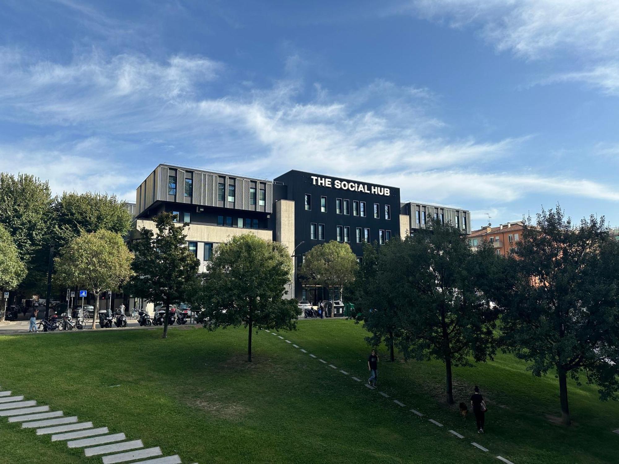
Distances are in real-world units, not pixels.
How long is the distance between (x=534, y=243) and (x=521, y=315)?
123 inches

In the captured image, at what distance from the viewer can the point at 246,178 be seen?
199 ft

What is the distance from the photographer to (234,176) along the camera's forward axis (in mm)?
59531

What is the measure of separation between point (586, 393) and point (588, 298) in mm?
10228

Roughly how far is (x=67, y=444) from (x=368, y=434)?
9533 mm

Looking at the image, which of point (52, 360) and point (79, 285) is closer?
point (52, 360)

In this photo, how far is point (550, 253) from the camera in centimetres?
1756

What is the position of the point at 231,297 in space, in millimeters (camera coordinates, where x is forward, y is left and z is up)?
(22734, 4213, -3560)

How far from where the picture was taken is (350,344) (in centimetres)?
2942

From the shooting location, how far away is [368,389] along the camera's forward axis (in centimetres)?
1998

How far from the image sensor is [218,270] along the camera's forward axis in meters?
30.3

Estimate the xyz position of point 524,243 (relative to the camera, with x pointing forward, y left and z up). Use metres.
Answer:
(18.22, -9.31, -0.49)

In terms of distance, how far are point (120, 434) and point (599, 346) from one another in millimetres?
17426

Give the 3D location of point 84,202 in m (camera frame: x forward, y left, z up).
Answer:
(49.81, 26.70, 3.51)

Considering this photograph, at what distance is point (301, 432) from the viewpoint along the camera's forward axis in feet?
47.0

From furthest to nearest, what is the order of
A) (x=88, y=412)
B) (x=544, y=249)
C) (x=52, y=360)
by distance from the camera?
(x=52, y=360)
(x=544, y=249)
(x=88, y=412)

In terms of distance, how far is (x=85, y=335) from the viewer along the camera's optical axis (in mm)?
28062

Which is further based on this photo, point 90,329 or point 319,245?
point 319,245

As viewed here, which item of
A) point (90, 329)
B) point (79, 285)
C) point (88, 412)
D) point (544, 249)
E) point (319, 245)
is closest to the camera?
point (88, 412)

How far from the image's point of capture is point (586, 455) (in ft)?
48.5

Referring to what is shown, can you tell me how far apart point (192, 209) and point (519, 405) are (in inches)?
1883

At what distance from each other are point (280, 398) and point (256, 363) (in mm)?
5535

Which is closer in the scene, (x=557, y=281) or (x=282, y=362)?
(x=557, y=281)
